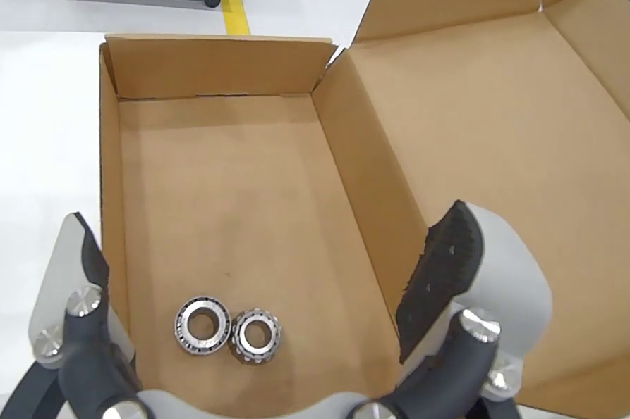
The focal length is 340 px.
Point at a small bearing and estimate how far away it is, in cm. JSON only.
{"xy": [202, 304], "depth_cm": 23.3}
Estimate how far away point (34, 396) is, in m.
0.074
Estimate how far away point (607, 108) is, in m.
0.261
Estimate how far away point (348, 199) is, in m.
0.310
